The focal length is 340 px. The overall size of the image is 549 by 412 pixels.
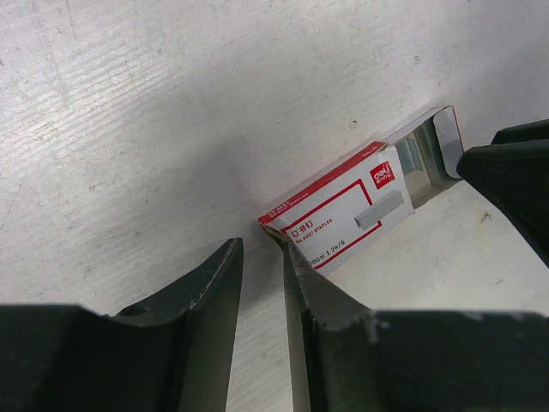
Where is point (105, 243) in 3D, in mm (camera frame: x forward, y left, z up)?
(133, 67, -13)

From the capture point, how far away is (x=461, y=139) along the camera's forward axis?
0.17m

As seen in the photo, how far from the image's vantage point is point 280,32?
13.2cm

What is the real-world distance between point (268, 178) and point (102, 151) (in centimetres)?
6.5

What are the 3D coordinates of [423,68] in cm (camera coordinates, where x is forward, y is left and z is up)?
(15.4, -6.9, 6.5)

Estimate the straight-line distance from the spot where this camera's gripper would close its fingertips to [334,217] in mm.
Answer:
35

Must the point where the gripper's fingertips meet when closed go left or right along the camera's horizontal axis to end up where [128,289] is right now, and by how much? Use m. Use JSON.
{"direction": "left", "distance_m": 0.056}

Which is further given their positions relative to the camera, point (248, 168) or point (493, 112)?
point (493, 112)

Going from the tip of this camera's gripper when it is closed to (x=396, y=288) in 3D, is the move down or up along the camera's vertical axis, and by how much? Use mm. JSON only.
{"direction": "down", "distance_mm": 26}

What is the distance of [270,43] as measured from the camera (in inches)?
5.18

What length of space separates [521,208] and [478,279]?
9.3 cm

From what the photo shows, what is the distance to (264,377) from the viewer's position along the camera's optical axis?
0.571 ft

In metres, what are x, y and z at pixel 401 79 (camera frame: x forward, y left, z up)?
(0.152, -0.059, 0.059)

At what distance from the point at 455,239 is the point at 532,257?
0.230 ft

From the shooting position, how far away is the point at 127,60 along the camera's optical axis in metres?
0.12

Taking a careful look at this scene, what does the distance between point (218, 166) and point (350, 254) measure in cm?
7.1

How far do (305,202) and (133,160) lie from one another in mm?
70

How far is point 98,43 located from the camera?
11.5 cm

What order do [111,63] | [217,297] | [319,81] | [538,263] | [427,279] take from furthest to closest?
[538,263]
[427,279]
[319,81]
[111,63]
[217,297]

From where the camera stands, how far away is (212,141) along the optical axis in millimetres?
135

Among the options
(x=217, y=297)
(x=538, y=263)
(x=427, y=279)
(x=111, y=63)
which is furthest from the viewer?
(x=538, y=263)

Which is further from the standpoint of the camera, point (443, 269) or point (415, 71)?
point (443, 269)

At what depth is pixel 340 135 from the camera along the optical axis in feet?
0.49

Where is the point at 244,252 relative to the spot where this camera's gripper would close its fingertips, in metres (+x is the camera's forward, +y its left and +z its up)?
(0.003, 0.008, -0.002)

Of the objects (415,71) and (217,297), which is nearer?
(217,297)

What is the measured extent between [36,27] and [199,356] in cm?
11.6

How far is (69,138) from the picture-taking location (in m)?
0.12
